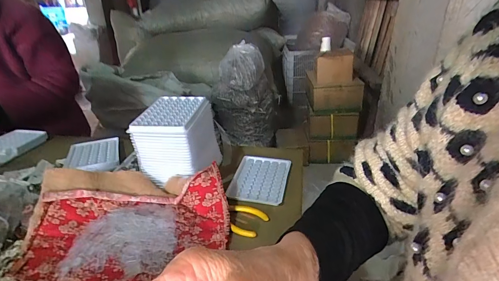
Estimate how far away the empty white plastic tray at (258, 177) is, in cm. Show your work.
Edges: (233, 175), (286, 183)
True size: about 9.7 cm
Size in the image = sqrt((286 - 233)^2 + (183 - 175)^2) = 54 px
Focal length: about 290 px
Distance from the camera = focal length * true size / size in the image = 290 * 9.7 / 54 = 52.1 cm
